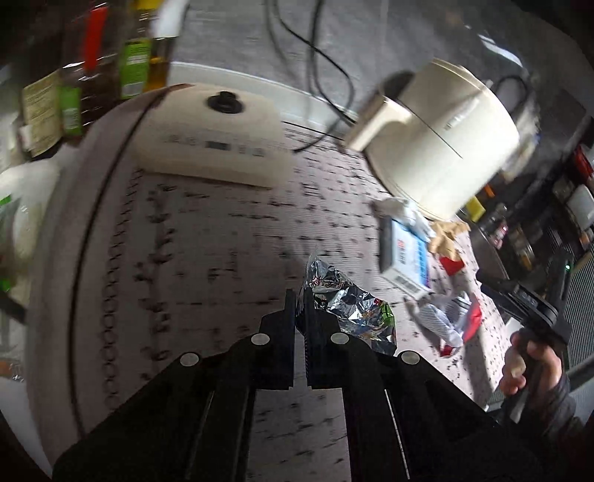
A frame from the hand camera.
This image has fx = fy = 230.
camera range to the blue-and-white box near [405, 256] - 23.5 cm
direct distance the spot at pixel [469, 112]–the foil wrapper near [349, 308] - 30.7 cm
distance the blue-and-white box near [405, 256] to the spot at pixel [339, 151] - 22.6 cm
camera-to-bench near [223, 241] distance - 17.9 cm
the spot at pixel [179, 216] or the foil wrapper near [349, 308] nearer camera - the foil wrapper near [349, 308]
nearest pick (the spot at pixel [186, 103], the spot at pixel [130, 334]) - the spot at pixel [130, 334]
